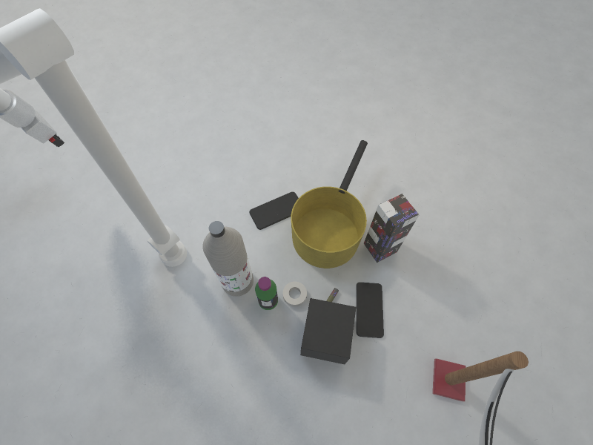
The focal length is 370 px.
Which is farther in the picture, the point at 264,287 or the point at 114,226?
the point at 114,226

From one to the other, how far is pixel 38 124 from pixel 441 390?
3.599ft

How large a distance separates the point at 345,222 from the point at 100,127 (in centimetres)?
70.7

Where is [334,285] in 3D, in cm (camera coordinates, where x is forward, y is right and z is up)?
(99.7, 10.4, -17.2)

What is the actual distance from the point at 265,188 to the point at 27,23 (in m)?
0.779

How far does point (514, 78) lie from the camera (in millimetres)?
1394

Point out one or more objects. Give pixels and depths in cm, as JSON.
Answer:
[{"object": "pot", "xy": [329, 222], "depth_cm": 108.7}, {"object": "phone", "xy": [273, 211], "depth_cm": 110.0}, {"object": "box", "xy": [328, 331], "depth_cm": 84.1}]

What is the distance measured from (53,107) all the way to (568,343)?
175.9cm

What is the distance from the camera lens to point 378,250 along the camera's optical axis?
983 millimetres

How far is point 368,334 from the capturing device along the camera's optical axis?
927 millimetres

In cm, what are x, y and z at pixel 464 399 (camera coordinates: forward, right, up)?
(85.1, 39.0, -41.0)

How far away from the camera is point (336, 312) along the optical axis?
863 mm

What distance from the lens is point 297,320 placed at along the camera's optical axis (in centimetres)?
95.2

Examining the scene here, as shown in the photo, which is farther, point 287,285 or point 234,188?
point 234,188

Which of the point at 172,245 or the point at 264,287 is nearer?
the point at 264,287

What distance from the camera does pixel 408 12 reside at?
62.77 inches

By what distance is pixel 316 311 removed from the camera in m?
0.864

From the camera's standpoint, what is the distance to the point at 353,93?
1352 millimetres
